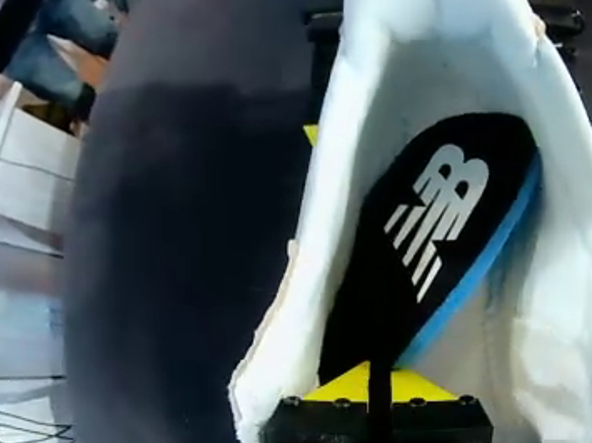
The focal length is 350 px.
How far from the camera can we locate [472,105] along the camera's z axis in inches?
4.30

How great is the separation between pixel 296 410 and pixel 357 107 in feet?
0.283

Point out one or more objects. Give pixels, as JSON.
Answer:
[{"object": "shoe", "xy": [574, 310]}]

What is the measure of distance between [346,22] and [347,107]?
0.025 metres

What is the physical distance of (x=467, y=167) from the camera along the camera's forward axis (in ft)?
0.365

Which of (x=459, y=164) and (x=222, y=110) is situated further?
(x=222, y=110)

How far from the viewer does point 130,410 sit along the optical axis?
8.68 inches

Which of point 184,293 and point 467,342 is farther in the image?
point 184,293

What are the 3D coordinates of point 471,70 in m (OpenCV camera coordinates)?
(0.054, -0.051, 0.097)

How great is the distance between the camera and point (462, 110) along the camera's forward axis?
113 mm

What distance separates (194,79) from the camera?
0.262 m

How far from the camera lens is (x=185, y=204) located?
0.230 m

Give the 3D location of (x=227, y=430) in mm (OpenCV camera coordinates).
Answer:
(-48, 123, 183)

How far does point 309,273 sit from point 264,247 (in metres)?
0.100

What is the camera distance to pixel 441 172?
11.8 centimetres

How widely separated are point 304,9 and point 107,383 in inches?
12.91

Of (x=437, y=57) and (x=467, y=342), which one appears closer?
(x=437, y=57)

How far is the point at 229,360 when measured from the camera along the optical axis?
0.628 feet
